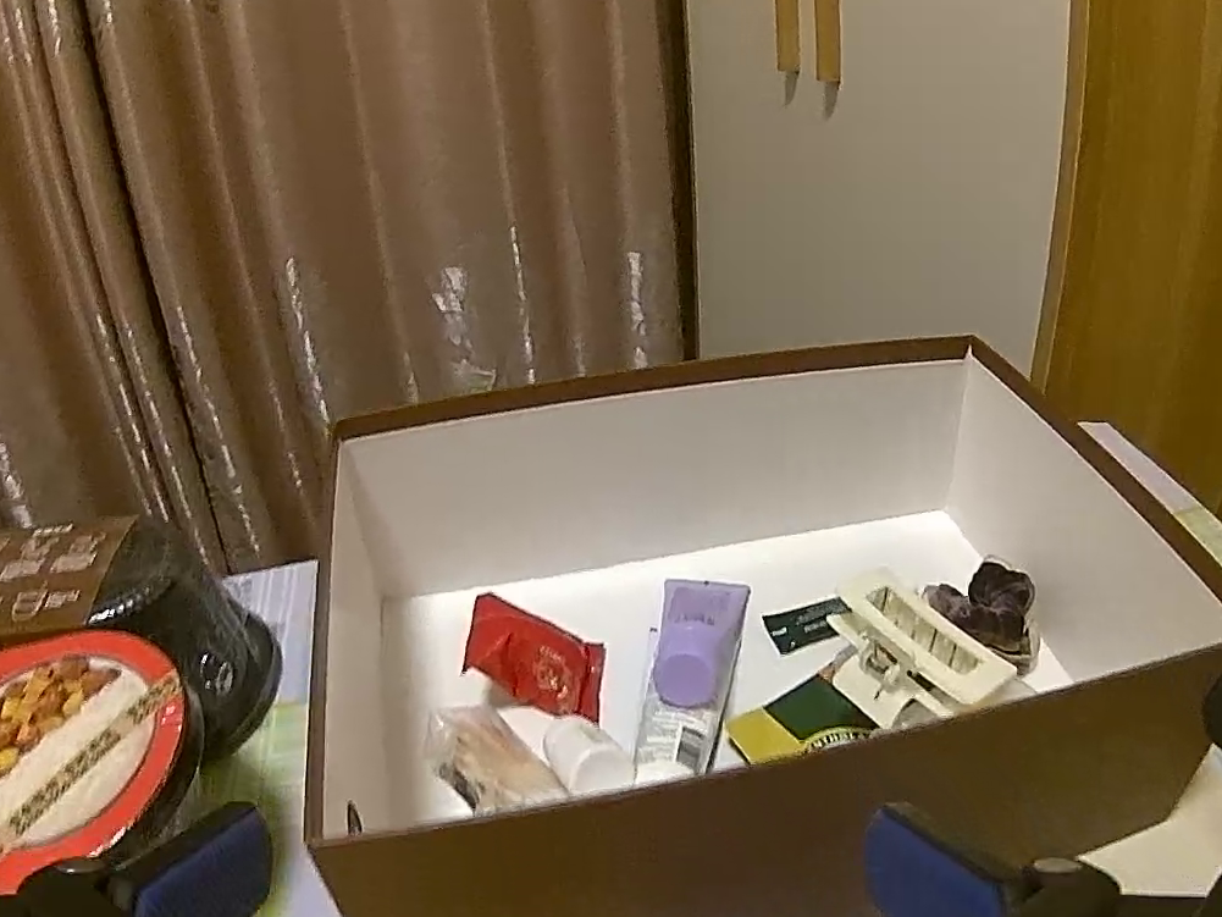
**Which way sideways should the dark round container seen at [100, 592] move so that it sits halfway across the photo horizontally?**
right

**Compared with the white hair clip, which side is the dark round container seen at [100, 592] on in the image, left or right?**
left

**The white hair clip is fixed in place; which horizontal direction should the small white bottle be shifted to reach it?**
right

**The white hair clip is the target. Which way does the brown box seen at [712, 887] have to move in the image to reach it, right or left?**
right

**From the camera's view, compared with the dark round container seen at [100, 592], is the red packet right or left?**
right

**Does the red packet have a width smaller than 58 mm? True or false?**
True.

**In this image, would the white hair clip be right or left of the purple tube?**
right

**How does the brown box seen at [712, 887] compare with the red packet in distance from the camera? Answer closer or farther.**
closer

